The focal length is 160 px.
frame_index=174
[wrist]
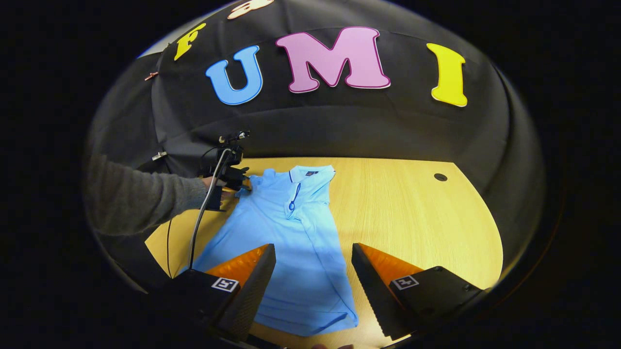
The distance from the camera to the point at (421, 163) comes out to 20.8 inches.
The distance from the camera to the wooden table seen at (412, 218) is 12.1 inches.
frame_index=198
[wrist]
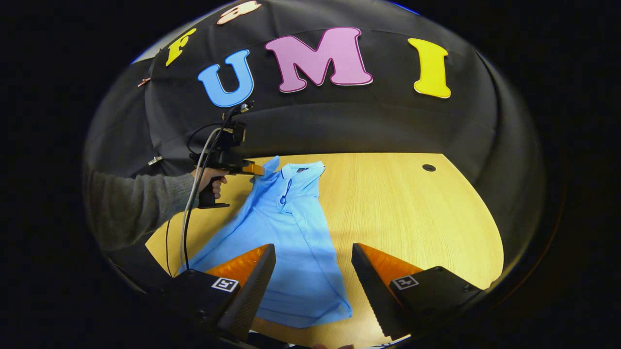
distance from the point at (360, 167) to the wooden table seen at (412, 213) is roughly 11.3 inches
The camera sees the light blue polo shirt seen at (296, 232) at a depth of 12.5 inches.
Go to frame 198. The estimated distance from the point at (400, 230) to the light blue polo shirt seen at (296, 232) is 8.9 inches.
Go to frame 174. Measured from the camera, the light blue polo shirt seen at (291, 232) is 12.9 inches away.
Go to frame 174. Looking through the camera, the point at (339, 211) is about 15.1 inches away.
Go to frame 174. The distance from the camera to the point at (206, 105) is 21.0 inches.
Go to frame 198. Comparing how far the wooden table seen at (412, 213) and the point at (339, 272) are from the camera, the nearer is the point at (339, 272).
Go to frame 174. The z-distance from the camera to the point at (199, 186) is 11.8 inches.
